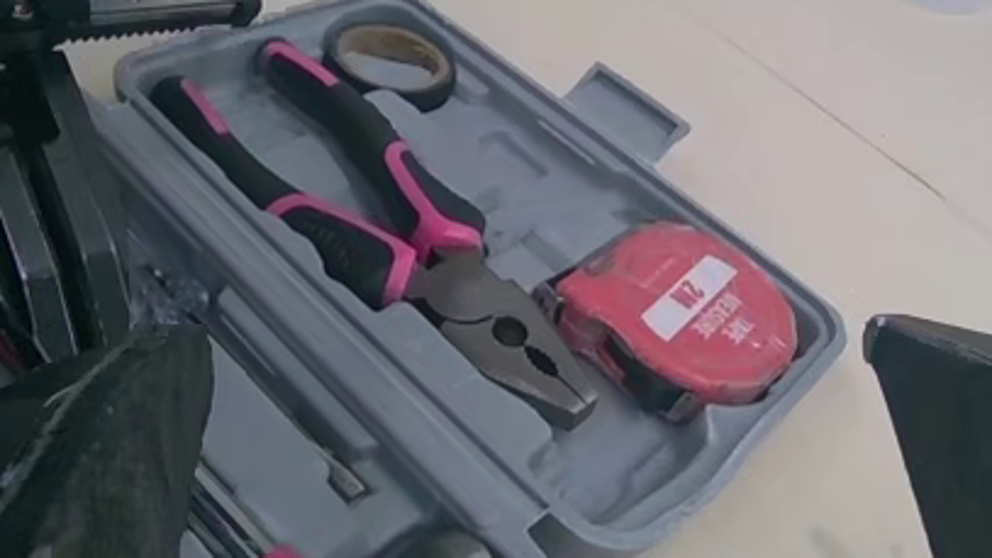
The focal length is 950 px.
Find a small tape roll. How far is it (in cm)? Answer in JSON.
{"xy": [383, 52], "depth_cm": 33.1}
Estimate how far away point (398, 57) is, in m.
0.33
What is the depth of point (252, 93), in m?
0.29
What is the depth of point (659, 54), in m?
0.41
